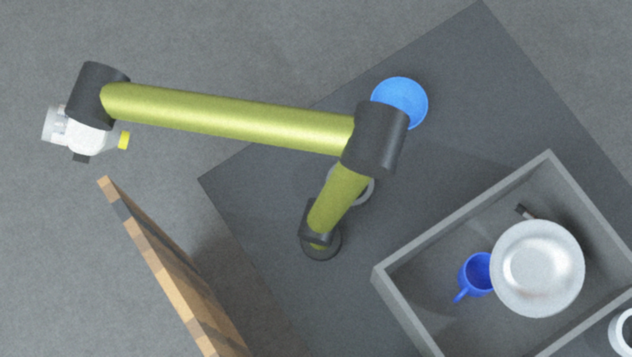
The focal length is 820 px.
How far from the camera would you say the battery at [525, 213] is (m)? Roughly is fine. Number only. 1.7
Estimate depth: the mug at [475, 277]. (in m) Roughly is fine. Number only. 1.6
What's the distance from my viewpoint to the bowl at [403, 97] (m)? Roughly is fine. Number only. 1.7
How far back from the lens is the spot at [52, 291] (m)? Roughly is fine. Number only. 2.3
